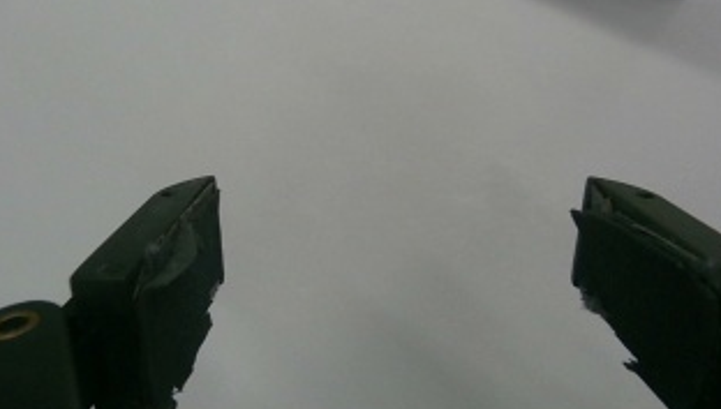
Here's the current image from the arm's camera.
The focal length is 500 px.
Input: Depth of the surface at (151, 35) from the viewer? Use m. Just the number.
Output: 0.223
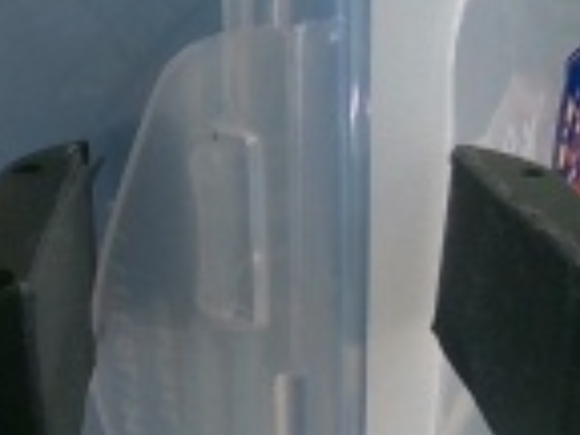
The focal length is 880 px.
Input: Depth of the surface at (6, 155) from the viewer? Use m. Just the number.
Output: 0.127
